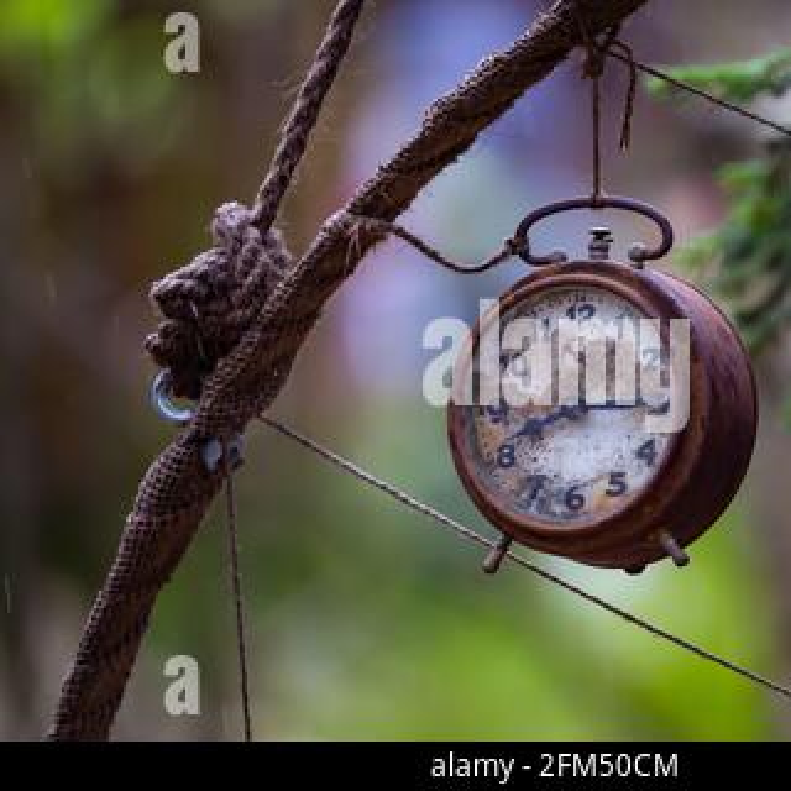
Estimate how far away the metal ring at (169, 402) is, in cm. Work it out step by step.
Opposite edges: (154, 376), (188, 421)
Real size ≈ 2.1 cm
Size in the image = √((188 − 154)² + (421 − 376)²) = 56 px
Focal length ≈ 3730 px
Depth = focal length × real size / size in the image = 3730 × 2.1 / 56 = 139.9 cm
